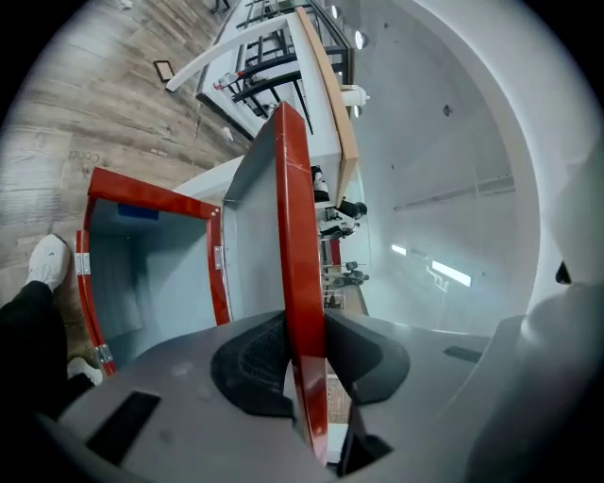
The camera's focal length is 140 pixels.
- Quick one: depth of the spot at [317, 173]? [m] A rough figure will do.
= 1.62
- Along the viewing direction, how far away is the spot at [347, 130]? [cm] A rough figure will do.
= 24
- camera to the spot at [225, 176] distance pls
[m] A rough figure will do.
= 0.32
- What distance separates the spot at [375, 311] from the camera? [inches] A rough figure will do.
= 145
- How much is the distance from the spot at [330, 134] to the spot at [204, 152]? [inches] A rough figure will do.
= 35
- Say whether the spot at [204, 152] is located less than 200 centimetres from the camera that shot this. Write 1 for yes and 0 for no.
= 1
